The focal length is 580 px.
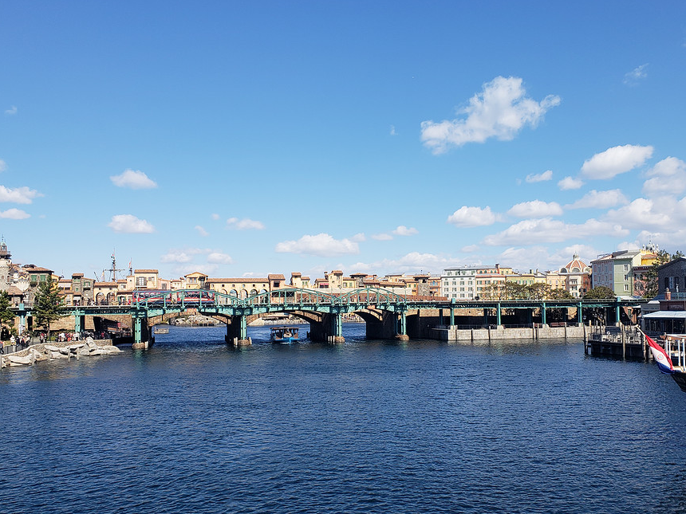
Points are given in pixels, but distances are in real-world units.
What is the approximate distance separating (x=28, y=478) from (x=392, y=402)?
30.6 metres

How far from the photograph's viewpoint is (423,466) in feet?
109

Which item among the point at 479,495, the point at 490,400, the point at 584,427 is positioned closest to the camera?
the point at 479,495

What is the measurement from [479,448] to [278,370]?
46101mm

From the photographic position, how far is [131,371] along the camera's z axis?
262 ft

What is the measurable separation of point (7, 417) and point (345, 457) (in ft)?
97.1

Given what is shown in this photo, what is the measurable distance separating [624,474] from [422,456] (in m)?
11.5

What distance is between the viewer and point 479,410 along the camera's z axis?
4844 centimetres

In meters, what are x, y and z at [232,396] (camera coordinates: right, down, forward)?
(-11.08, 14.14, 58.68)

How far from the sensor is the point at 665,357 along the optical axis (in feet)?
119

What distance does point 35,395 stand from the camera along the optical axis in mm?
58320

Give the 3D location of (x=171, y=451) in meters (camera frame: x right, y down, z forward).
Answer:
(-11.05, 12.65, 37.76)

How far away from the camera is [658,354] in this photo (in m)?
36.4

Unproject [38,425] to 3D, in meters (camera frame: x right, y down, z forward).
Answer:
(-23.20, 12.93, 45.14)

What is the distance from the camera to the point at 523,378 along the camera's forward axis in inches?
2641

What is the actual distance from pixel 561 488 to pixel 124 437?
29.4 m

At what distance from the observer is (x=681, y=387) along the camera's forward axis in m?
37.1

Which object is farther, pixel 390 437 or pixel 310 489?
pixel 390 437

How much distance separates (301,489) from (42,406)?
33.6 metres

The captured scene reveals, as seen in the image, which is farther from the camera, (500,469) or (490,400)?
(490,400)

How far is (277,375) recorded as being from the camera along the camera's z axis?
244 feet

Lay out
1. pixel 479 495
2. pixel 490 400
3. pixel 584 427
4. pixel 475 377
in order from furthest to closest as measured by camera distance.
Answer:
pixel 475 377, pixel 490 400, pixel 584 427, pixel 479 495
